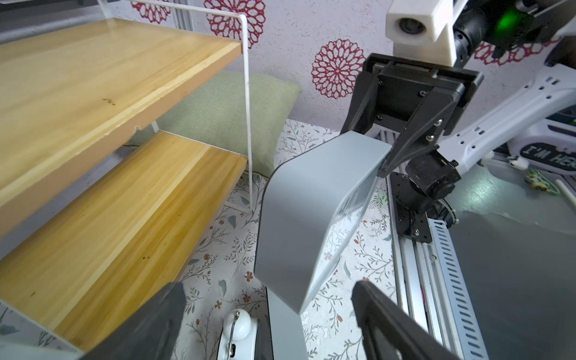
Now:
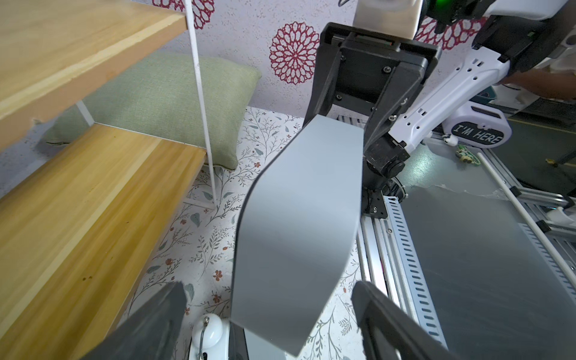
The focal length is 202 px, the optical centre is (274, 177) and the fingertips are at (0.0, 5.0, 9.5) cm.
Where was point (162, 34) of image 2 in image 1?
[223, 60]
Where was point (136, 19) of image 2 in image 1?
[203, 48]
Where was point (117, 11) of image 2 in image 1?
[188, 42]
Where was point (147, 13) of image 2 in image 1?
[212, 43]
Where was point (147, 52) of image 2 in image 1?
[210, 74]
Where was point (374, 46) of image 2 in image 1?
[411, 73]
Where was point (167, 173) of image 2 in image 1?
[213, 176]
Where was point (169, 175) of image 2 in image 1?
[215, 178]
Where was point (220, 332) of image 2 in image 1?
[249, 329]
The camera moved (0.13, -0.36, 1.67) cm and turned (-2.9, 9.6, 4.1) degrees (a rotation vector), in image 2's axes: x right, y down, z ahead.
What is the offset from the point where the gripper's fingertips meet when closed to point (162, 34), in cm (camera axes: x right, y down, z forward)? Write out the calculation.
Match in image 1: (223, 60)
Lens distortion: small, but non-square pixels can throw off triangulation
Estimated depth ~ 17.8 cm
Right of the camera ~ -9.8 cm
Down from the camera ~ -11.9 cm
From the fingertips = (right, down, depth) - fingertips = (-9.8, -11.9, 17.8) - (0.0, 5.0, 9.5) = (-9.8, -16.9, 8.3) cm
Between the fingers? no
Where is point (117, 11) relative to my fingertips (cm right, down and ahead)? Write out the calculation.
Match in image 1: (188, 42)
Lens distortion: small, but non-square pixels can throw off triangulation
Estimated depth ~ 17.2 cm
Right of the camera ~ -13.4 cm
Down from the camera ~ -13.4 cm
From the fingertips = (right, down, depth) - fingertips = (-13.4, -13.4, 17.2) - (0.0, 5.0, 9.5) = (-13.4, -18.4, 7.7) cm
Between the fingers? no
